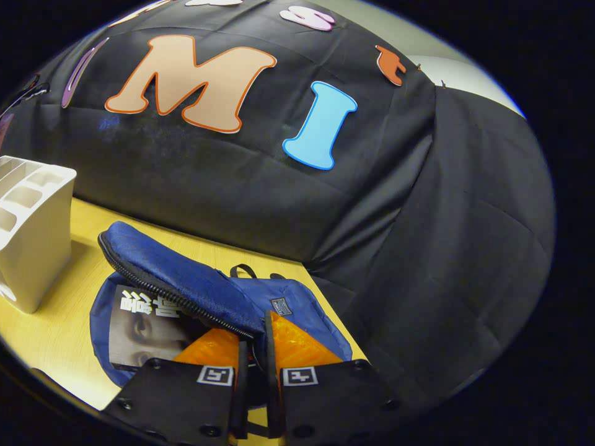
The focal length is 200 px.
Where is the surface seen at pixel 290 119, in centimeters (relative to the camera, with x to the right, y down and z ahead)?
(-0.5, -32.5, 48.5)

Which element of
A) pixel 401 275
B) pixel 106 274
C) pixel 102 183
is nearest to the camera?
pixel 106 274

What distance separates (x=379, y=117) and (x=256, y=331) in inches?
30.57

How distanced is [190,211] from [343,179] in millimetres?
484

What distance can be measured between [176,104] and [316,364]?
580 mm

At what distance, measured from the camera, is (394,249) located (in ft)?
2.695

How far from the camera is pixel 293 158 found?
0.539 metres

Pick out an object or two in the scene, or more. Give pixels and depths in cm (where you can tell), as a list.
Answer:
- black cloth wall (421,248): 73.9 cm
- table (49,322)

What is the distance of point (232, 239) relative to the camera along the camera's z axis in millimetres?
588

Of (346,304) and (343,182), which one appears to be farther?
(346,304)

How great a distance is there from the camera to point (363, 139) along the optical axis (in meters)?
0.598

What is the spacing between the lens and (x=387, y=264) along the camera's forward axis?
82.7 cm

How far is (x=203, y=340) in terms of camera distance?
0.087 metres

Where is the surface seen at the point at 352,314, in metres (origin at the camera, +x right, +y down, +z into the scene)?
(0.292, 0.498, 0.862)

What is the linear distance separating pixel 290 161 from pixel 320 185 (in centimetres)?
12.7

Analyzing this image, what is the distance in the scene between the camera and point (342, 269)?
79.8 cm

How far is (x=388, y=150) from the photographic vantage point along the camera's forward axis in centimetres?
66.1

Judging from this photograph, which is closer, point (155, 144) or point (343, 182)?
point (155, 144)
